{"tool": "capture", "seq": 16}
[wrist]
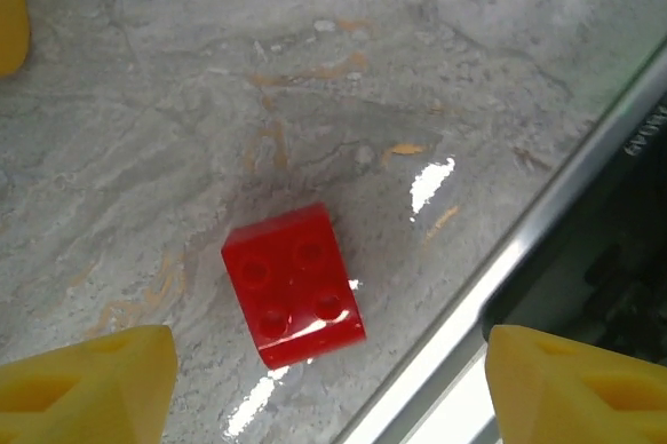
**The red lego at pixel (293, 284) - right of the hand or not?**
No.

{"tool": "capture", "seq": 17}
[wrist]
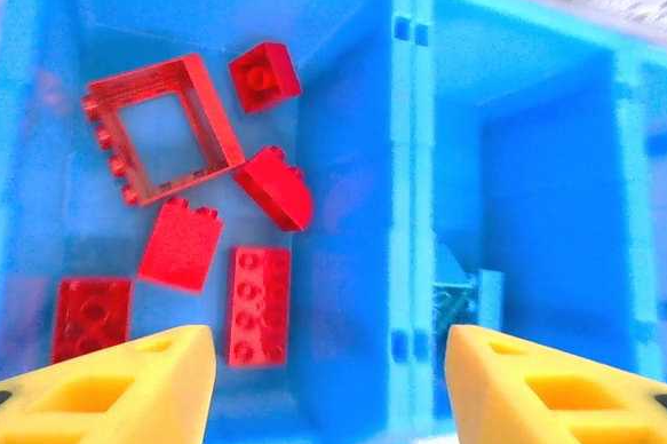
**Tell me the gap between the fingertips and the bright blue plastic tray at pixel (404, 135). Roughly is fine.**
Approximately 0.12 metres.

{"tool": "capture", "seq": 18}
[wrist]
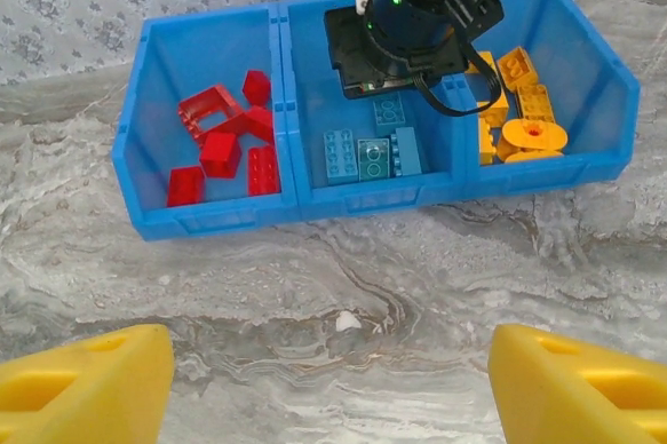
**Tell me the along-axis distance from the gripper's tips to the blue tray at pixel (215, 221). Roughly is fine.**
Approximately 0.29 metres.

